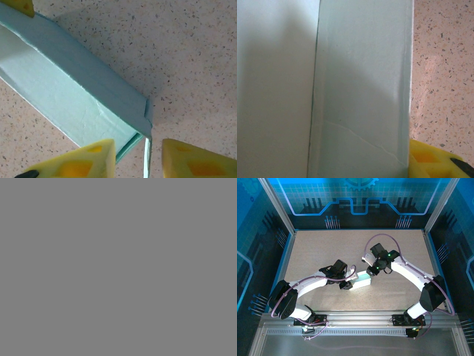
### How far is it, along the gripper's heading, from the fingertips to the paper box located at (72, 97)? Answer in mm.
~49 millimetres

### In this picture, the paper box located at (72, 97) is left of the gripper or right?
left

